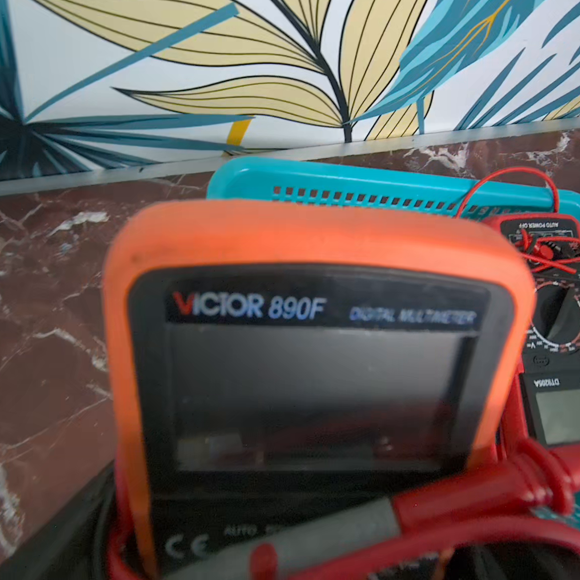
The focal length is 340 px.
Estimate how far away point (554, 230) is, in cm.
28.1
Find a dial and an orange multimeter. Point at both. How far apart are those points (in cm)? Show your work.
Dial: pixel (559, 309), depth ≈ 26.9 cm
Orange multimeter: pixel (315, 338), depth ≈ 5.8 cm
Gap in the image plane ≈ 21.2 cm
Depth gap = 26.9 - 5.8 = 21.1 cm
Distance = √(gap in the image plane² + depth gap²) = √(21.2² + 21.1²) = 29.9 cm
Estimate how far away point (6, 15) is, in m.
0.244
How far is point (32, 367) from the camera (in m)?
0.296
